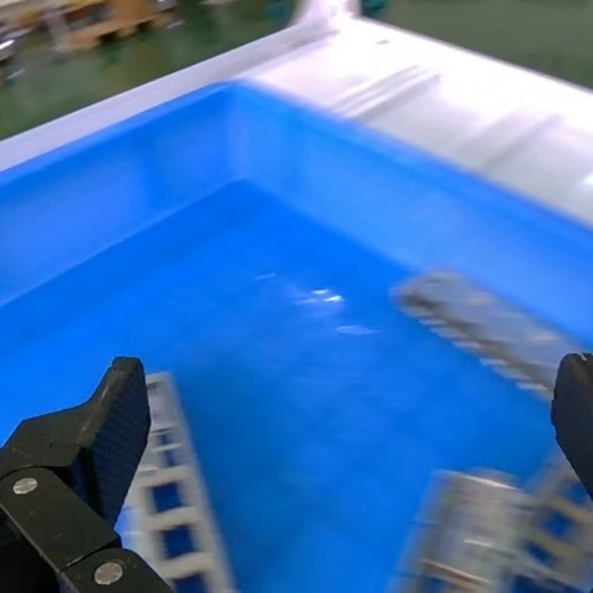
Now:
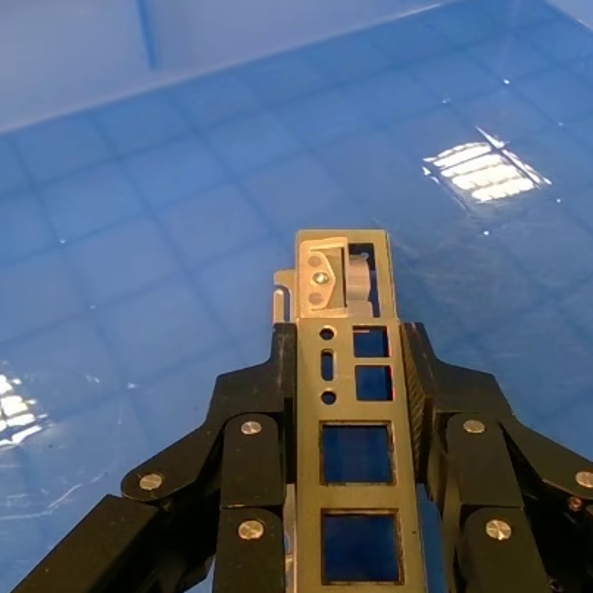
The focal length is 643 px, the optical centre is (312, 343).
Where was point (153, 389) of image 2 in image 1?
hidden
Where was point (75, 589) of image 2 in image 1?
on the gripper
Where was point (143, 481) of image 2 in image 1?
on the gripper
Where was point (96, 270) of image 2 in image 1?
out of view
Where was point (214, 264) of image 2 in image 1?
hidden
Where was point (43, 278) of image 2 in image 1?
out of view
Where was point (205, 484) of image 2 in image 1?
on the gripper
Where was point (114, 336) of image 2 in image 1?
out of view
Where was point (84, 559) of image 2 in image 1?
on the gripper
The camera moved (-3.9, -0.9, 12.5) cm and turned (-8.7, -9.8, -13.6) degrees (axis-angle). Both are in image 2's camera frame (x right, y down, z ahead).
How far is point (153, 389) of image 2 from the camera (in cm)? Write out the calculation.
Match in image 1: hidden, so can't triangulate
Depth by eye ≈ 18.5 cm
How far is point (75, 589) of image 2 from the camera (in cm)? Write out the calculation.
Match in image 1: it moves with the camera, so can't triangulate
Depth by eye ≈ 8.4 cm
